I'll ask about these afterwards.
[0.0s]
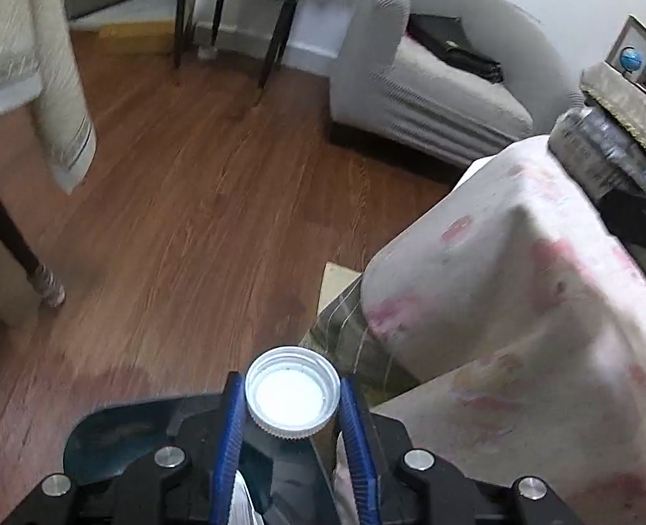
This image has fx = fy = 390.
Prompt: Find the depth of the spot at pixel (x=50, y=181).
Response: 758 millimetres.

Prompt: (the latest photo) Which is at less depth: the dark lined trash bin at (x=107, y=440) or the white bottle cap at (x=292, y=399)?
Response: The white bottle cap.

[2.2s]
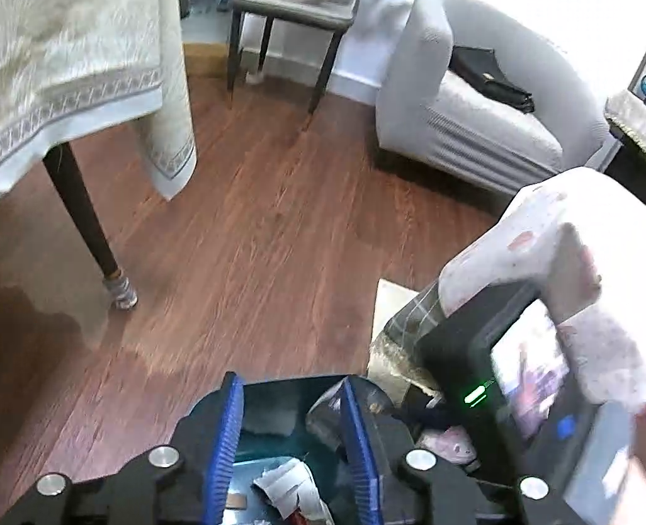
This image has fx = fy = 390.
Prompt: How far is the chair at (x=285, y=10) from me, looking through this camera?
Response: 1047 millimetres.

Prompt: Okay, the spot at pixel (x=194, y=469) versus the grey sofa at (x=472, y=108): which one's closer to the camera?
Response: The spot at pixel (x=194, y=469).

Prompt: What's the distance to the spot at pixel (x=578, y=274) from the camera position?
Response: 262 millimetres.

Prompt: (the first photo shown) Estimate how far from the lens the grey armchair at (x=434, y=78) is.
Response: 943 millimetres.

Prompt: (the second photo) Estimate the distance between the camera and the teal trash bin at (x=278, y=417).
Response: 453 millimetres.

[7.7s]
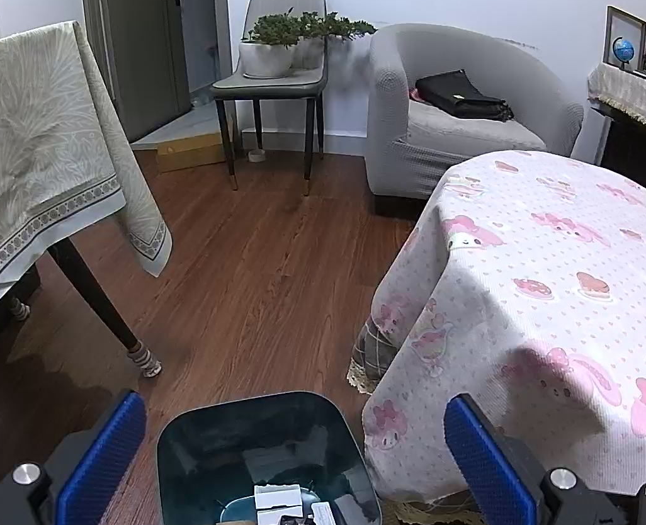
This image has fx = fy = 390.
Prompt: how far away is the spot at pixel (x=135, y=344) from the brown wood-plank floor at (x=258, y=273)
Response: 439 millimetres.

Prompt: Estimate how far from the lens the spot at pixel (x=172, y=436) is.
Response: 398 millimetres.

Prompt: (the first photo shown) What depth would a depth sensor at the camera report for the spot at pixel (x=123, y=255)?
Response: 699 millimetres.

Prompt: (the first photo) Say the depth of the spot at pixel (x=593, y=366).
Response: 147 millimetres.

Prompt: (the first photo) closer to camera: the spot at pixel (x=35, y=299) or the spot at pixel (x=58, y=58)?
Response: The spot at pixel (x=58, y=58).

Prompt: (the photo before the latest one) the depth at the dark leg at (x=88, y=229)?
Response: 510 millimetres.

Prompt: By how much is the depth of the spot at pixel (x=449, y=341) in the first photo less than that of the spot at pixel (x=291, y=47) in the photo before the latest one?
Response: 1284 millimetres.

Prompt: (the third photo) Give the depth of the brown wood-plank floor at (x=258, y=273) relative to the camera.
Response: 1087 millimetres.

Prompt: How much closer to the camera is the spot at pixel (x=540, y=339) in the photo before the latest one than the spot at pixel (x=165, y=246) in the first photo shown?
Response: 590 millimetres.

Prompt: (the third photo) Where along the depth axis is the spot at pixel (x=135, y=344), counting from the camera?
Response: 726 millimetres.

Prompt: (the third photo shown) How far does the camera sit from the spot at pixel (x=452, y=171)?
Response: 396 millimetres.

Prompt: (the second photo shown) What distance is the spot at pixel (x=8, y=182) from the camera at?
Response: 232 millimetres.

